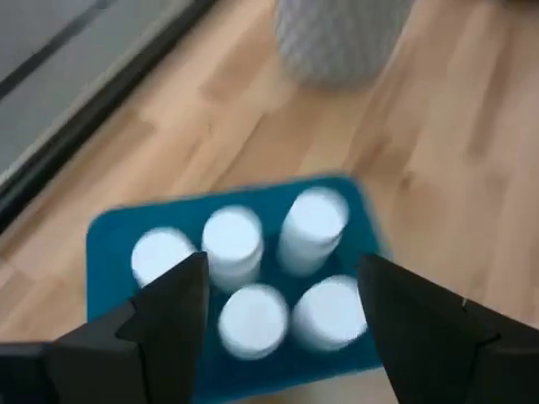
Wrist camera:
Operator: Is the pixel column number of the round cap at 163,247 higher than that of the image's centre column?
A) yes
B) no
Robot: B) no
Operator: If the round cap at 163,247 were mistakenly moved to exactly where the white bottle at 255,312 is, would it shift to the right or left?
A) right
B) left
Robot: A) right
